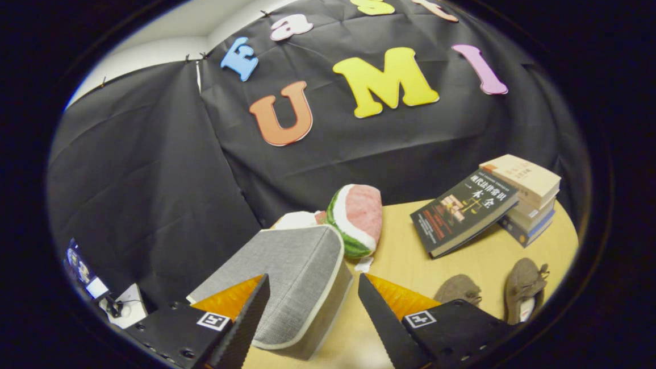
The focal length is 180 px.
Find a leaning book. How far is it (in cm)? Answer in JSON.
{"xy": [462, 211], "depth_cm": 34.2}
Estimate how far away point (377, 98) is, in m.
0.595
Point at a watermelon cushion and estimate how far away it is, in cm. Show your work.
Pixel: (356, 217)
Opposite edges: (325, 220), (381, 222)
Apparent size = sqrt((381 - 325)**2 + (222 - 220)**2) = 56 px
Actual size ~ 14.5 cm
Distance from the camera = focal length * actual size / apparent size = 180 * 14.5 / 56 = 46.6 cm
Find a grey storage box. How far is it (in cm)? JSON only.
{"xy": [291, 282], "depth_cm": 21.9}
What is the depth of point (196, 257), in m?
0.750
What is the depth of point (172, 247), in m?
0.667
